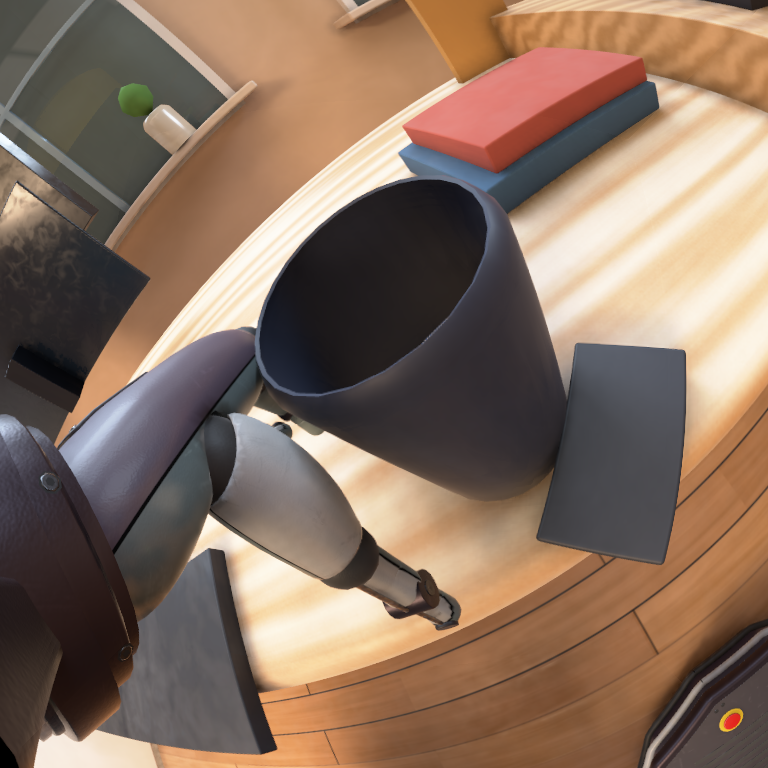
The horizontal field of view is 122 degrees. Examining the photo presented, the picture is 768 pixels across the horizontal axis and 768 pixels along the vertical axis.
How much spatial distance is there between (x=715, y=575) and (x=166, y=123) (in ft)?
5.805

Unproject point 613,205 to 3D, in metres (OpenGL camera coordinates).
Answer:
(0.174, 0.135, -0.212)

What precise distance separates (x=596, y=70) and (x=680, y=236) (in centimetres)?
19.7

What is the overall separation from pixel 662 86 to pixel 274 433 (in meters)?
0.523

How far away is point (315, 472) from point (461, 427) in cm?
4.0

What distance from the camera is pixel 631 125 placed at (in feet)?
0.751

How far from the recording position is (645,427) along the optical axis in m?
0.130

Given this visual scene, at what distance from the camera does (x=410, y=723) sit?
69.1cm

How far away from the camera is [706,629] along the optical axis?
0.443 m

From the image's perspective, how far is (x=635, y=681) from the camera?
481mm

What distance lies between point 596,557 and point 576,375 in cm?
79.1

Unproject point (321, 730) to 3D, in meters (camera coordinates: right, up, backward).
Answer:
(-0.205, -1.135, -0.784)

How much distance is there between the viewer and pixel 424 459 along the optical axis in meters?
0.110

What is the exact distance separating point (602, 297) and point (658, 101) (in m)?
0.279

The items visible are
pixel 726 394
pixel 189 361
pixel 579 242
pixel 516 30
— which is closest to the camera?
pixel 189 361

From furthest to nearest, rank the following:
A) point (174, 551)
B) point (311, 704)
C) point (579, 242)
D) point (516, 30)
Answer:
point (311, 704)
point (516, 30)
point (579, 242)
point (174, 551)

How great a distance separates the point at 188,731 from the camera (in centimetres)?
18.0

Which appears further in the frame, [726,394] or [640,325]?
[640,325]

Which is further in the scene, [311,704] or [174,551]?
[311,704]

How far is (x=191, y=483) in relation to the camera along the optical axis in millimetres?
64

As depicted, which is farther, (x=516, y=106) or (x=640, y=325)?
(x=516, y=106)

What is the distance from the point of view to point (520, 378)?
0.096 meters

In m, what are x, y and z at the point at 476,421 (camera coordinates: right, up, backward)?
(0.025, -0.010, -0.095)
